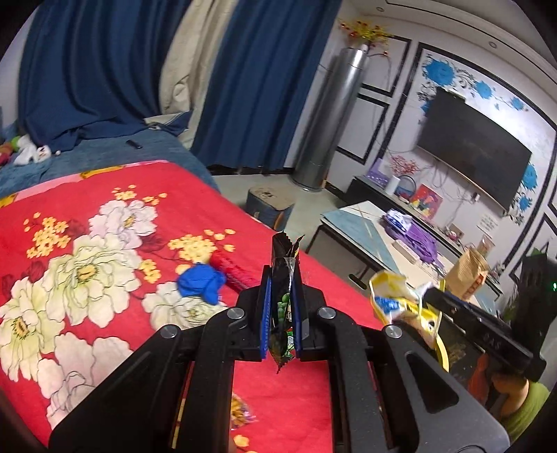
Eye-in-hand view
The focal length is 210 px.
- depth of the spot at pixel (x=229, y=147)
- 1.89 metres
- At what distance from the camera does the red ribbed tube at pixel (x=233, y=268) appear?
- 0.30 metres
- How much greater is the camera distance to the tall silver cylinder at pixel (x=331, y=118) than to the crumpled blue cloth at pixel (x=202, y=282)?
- 1.84 metres
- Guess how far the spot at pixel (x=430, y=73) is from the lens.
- 1.48 metres
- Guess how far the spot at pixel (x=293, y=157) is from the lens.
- 2.59 metres
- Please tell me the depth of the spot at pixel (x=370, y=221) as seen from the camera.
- 1.16 metres
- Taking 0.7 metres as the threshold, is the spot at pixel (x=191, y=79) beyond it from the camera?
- yes
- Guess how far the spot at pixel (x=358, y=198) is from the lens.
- 2.02 metres
